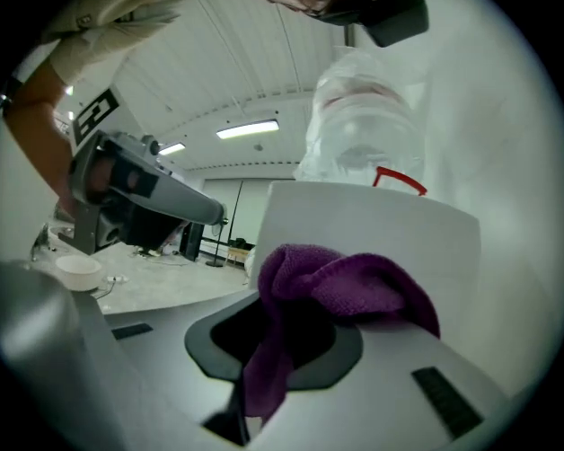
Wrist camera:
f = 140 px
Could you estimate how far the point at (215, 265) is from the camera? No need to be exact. 284 cm
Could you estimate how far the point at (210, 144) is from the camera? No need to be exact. 304 cm
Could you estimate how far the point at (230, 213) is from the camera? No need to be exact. 413 cm
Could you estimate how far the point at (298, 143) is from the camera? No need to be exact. 274 cm
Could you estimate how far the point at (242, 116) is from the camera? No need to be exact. 211 cm
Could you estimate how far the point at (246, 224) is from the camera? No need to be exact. 393 cm
